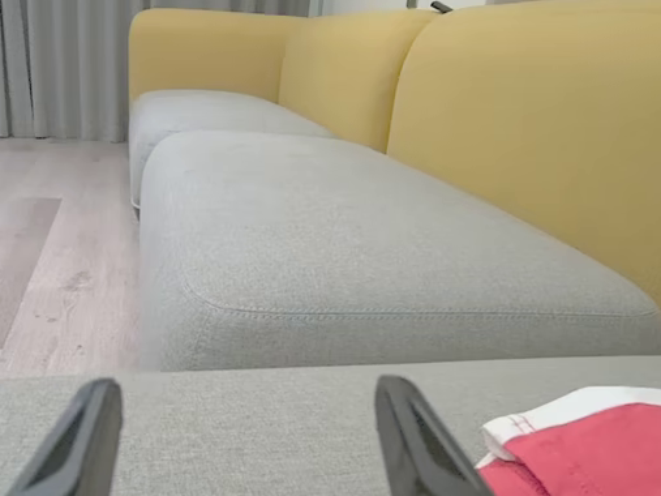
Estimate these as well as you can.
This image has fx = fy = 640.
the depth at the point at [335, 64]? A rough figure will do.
approx. 2.1 m

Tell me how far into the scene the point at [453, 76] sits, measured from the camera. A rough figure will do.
approx. 1.4 m

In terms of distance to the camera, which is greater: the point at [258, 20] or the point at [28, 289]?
the point at [258, 20]

